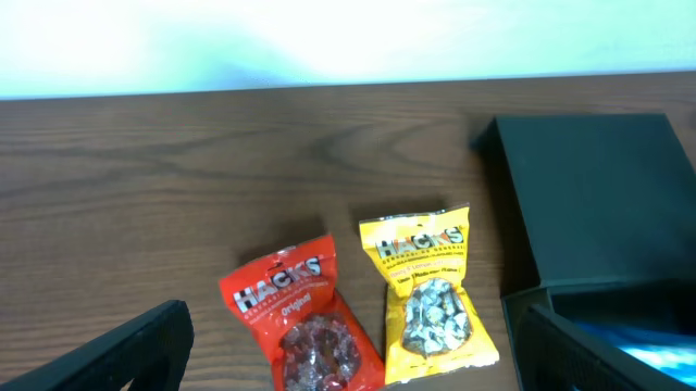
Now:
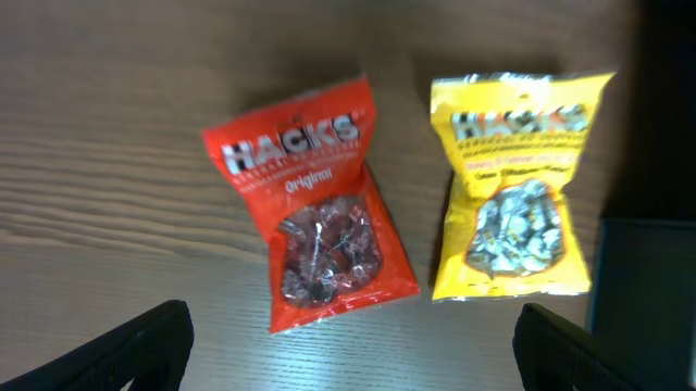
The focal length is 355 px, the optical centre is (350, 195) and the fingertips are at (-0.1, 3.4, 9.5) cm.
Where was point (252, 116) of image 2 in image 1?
[249, 267]
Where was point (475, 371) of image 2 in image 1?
out of view
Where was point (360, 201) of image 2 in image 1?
[338, 317]
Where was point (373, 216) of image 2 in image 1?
[350, 328]
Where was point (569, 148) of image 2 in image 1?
[455, 254]
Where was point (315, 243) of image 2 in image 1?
[309, 353]
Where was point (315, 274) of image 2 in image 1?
[313, 377]
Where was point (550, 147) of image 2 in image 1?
[442, 255]
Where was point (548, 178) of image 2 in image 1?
[447, 277]
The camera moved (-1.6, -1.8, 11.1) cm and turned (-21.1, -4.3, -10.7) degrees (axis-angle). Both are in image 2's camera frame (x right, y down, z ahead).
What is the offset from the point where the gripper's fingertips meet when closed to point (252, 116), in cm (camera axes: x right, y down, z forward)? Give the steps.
In image 1: (249, 267)
Lens distortion: small, but the shift is too small to rely on once the turn is undone
Depth by eye ≈ 21.4 cm
Right of the camera = (x - centre x) × depth / focal length = (252 - 350) × 21.4 / 355 = -5.9 cm
Down from the camera = (y - centre y) × depth / focal length = (116 - 195) × 21.4 / 355 = -4.8 cm
Offset = (right, down, depth) - fingertips = (-5.9, -4.8, 21.4) - (-0.1, 3.4, 9.5) = (-5.8, -8.2, 11.9) cm
Between the fingers? no
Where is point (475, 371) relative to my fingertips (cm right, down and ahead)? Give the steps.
In image 1: out of view, so can't triangulate
Depth by eye ≈ 27.4 cm
Right of the camera ≈ 9.8 cm
Down from the camera ≈ 13.8 cm
Offset = (right, down, depth) - fingertips = (9.8, 13.8, 27.4) - (-0.1, 3.4, 9.5) = (9.9, 10.4, 17.9) cm
Between the fingers? no
